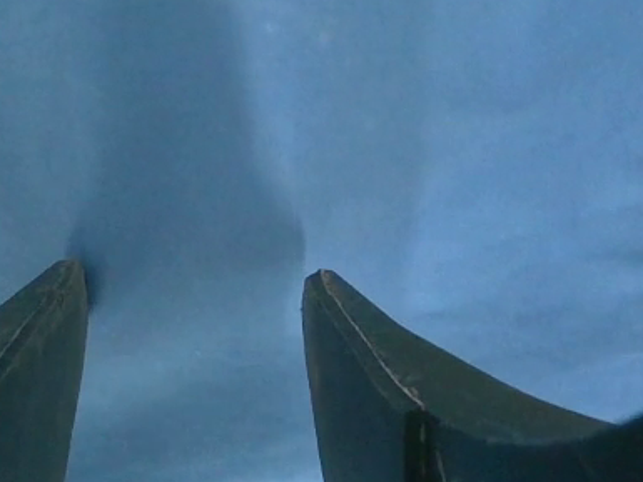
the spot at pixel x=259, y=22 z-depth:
5.4 inches
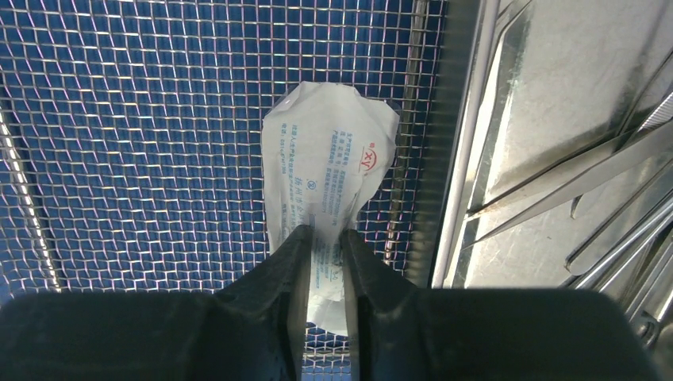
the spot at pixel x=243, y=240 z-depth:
6.1 inches
